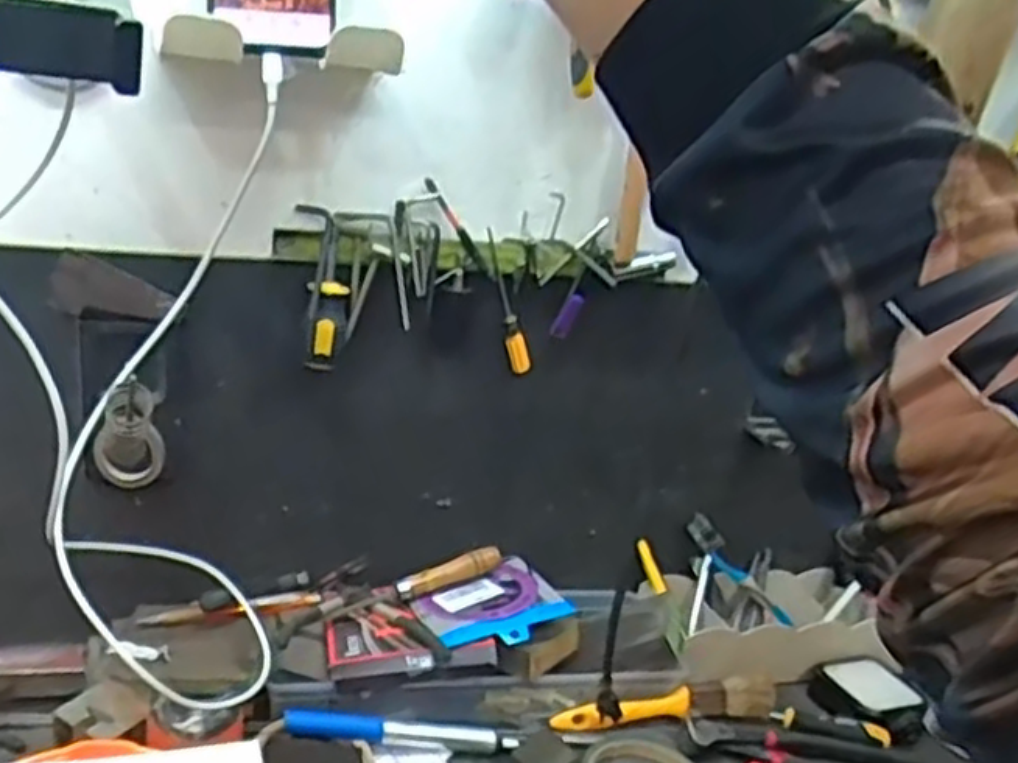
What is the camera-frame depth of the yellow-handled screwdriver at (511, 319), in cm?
75.2
